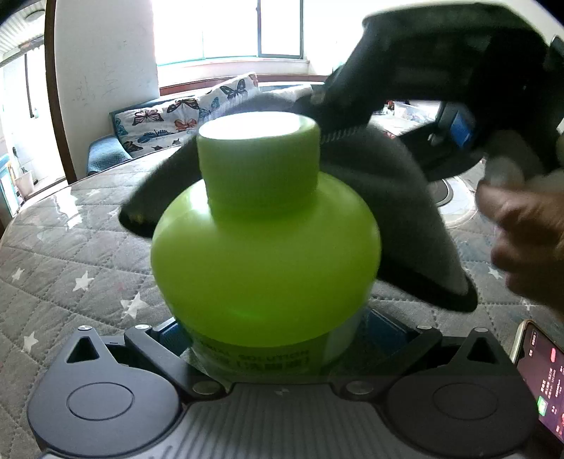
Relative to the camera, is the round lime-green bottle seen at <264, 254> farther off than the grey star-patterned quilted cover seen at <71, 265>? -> Nope
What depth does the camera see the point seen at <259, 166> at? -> 5.7 centimetres
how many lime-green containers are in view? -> There is one lime-green container.
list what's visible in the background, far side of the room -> patterned cushions, window, white wall
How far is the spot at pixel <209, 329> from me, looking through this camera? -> 6.9 centimetres
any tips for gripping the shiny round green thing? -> Close the jaws evenly around its wide body and squeeze gently, since the smooth curved surface could slip.
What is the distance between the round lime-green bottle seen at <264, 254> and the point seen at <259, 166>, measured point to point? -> 2.1 centimetres
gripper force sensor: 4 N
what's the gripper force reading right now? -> 4 N
